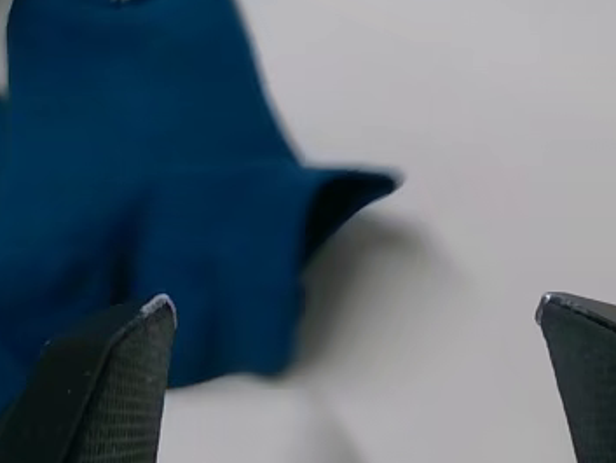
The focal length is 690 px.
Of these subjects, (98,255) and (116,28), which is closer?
(98,255)

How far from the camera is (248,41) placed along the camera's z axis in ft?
0.718

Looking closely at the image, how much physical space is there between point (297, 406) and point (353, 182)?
2.05 inches

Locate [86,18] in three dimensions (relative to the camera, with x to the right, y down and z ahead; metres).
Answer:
(-0.077, -0.074, 0.237)

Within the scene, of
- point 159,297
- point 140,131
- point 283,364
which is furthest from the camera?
point 140,131

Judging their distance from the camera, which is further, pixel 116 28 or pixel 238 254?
pixel 116 28

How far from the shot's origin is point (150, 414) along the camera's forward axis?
8.9 centimetres

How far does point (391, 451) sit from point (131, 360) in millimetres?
74

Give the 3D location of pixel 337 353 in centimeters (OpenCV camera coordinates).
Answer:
(0.6, 2.7, 15.2)

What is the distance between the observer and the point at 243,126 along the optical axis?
194mm

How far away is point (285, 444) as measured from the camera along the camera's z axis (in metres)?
0.143

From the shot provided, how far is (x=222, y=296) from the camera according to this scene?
0.158 meters

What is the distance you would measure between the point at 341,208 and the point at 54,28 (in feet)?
0.460

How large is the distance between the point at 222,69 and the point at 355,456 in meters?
0.124

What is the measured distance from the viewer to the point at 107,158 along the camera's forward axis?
19.2cm

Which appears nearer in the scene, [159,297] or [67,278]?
[159,297]

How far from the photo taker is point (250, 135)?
192 millimetres

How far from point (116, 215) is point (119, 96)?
0.049m

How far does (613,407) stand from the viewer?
0.264 ft

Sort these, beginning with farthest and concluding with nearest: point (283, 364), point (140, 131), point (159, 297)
point (140, 131) > point (283, 364) > point (159, 297)

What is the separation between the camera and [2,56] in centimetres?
24.9

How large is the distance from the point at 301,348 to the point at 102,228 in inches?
2.43

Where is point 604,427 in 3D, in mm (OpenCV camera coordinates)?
(36, 24, 83)
